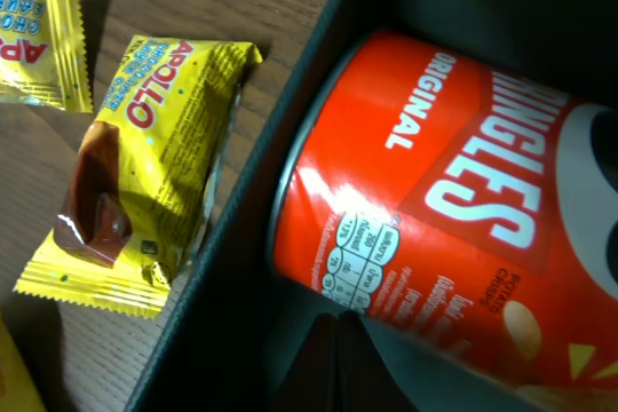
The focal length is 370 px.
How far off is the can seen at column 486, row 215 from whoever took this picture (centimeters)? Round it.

8 centimeters

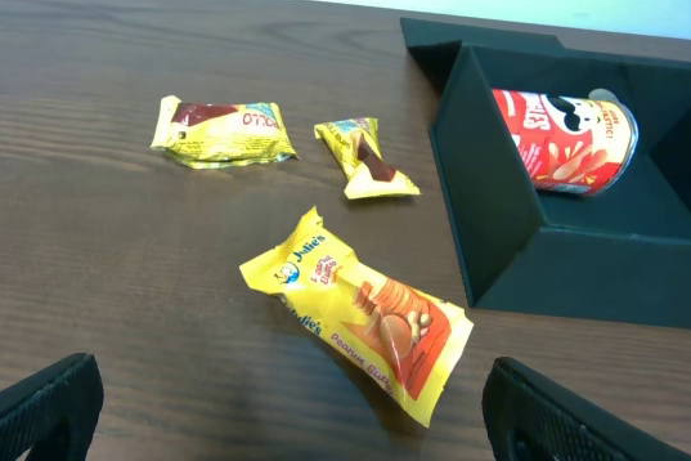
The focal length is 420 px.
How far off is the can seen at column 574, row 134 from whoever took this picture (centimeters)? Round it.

27 centimeters

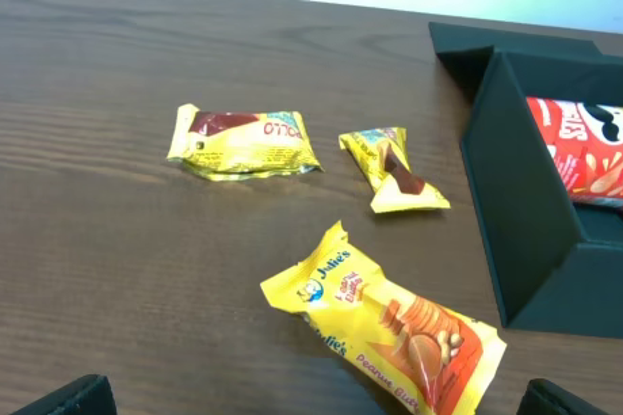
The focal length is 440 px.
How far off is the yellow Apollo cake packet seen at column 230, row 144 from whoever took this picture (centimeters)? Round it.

30 centimeters

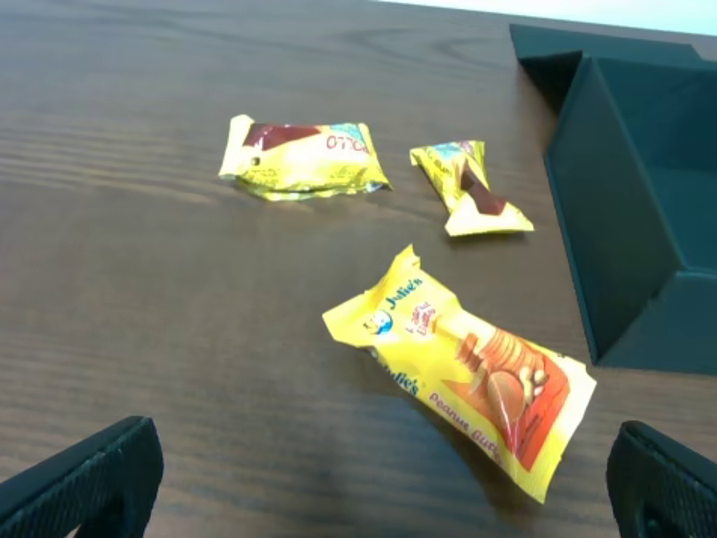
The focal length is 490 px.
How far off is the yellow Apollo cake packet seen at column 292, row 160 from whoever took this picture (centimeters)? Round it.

30 centimeters

